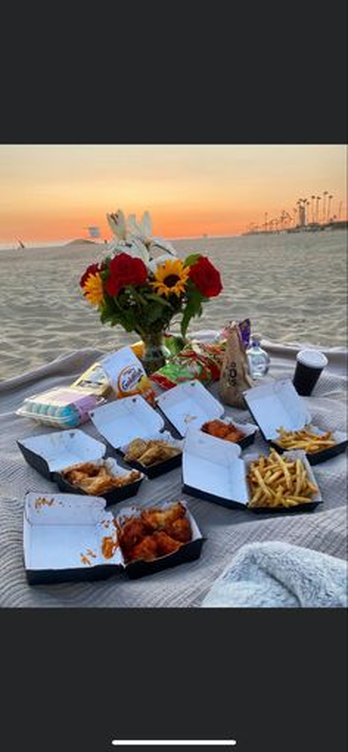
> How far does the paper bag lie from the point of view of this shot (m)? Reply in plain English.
It's 2.02 m away.
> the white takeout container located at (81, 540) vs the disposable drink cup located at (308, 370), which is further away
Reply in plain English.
Farther: the disposable drink cup
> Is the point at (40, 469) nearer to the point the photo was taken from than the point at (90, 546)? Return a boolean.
False
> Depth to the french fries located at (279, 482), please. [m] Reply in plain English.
Roughly 1.61 m.
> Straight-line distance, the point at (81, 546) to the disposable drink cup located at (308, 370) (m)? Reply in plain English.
0.85 m or so.
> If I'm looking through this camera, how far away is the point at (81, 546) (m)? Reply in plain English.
It's roughly 1.48 m from the lens.
